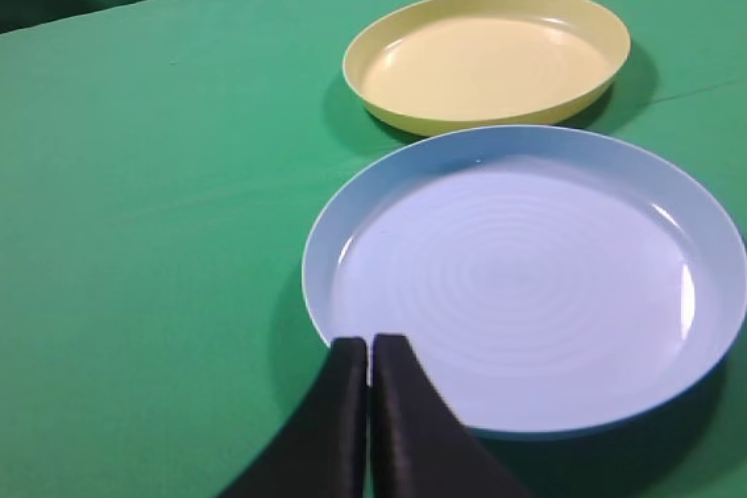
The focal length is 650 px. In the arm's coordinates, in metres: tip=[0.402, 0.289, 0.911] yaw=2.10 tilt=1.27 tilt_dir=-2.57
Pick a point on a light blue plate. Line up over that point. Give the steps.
Light blue plate: pixel (714, 314)
Going straight down, the gripper lands: below the picture
Offset right in the picture ≈ 0.130 m
Offset up in the picture ≈ 0.113 m
Picture right, in the arm's axes = (cos(yaw), sin(yaw)) = (cos(2.10), sin(2.10)) = (-0.505, 0.863)
Picture up, in the arm's axes = (-sin(yaw), cos(yaw)) = (-0.863, -0.505)
Move = offset right × picture right + offset up × picture up = 0.130 × (-0.505, 0.863) + 0.113 × (-0.863, -0.505) = (-0.163, 0.055) m
New position = tip + move = (0.402, 0.289) + (-0.163, 0.055) = (0.239, 0.344) m
Length of the move = √((-0.163)² + 0.055²) = 0.172 m
Already lined up (within 0.02 m)? 0.172 ≥ 0.02, so no
